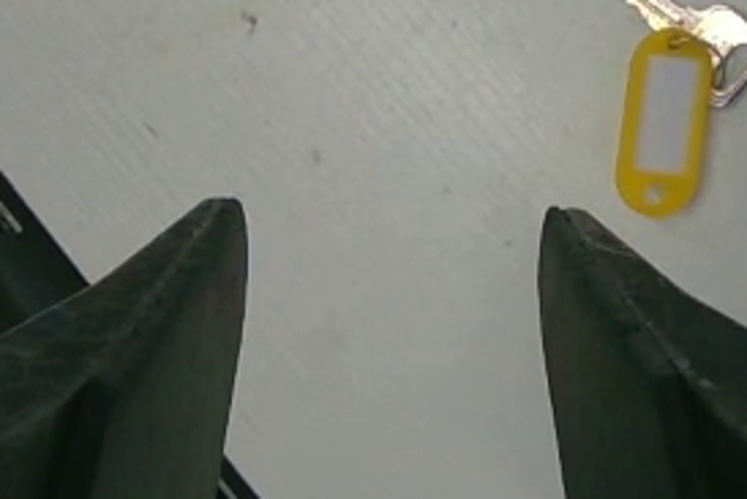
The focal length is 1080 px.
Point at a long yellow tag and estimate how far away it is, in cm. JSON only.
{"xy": [669, 102], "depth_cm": 27.6}
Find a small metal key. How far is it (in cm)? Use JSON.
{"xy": [729, 34], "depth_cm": 27.8}
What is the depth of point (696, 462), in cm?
7.3
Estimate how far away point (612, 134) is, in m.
0.293
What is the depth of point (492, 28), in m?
0.302
